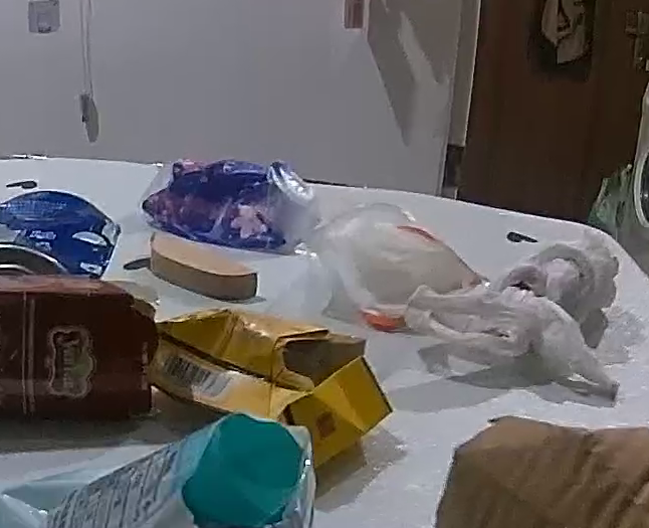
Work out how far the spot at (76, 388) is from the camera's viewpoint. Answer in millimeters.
284 mm.

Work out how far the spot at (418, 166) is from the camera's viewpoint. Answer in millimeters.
1215 mm.

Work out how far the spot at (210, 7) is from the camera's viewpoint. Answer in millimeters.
1142 mm.

